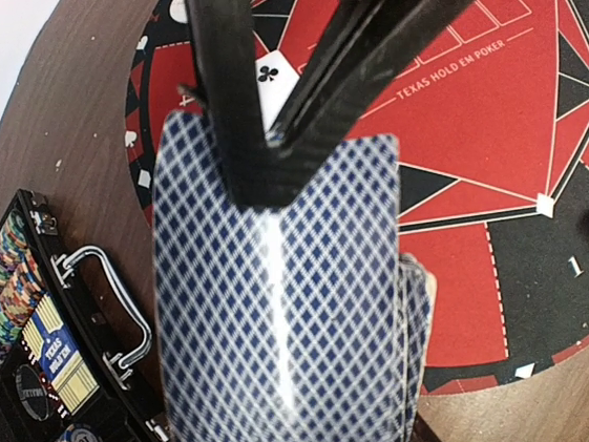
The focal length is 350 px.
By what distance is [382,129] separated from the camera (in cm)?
21.6

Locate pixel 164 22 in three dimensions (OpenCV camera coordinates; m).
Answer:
(-0.119, -0.181, 0.273)

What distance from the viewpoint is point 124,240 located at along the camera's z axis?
261mm

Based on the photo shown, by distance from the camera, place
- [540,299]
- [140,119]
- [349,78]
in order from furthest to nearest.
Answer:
[140,119]
[540,299]
[349,78]

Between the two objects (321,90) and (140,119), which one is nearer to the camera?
(321,90)

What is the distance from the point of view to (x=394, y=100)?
0.217 m

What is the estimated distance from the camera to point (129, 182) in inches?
10.42

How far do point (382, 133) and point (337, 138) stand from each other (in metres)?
0.153

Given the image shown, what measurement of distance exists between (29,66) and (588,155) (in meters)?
0.572

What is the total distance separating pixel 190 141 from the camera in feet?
0.244

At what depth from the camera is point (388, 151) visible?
0.254 feet

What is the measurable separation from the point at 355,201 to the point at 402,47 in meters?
0.034

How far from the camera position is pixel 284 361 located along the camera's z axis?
0.063 metres

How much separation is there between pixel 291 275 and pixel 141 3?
1.165 feet

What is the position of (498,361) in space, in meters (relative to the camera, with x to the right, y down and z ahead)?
(0.128, 0.087, 0.184)

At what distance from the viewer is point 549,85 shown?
19.0cm

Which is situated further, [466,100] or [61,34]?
[61,34]

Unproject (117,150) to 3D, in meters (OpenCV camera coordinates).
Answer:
(-0.151, -0.061, 0.272)

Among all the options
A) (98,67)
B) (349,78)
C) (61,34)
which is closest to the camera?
(349,78)

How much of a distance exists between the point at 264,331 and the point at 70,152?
0.318m

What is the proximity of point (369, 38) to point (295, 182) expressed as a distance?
0.036 m

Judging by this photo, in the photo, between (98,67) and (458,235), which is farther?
(98,67)

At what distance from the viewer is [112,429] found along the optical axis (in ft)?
0.801
